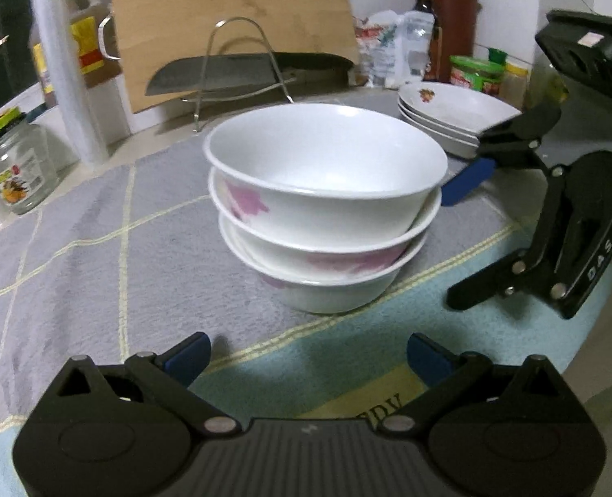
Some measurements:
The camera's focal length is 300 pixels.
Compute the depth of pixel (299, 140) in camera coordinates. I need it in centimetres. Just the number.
17.2
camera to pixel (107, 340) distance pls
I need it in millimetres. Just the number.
158
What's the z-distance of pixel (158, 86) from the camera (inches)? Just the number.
12.6
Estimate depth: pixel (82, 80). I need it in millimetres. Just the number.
274
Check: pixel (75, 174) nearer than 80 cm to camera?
yes
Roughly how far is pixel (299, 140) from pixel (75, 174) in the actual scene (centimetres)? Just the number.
38.4
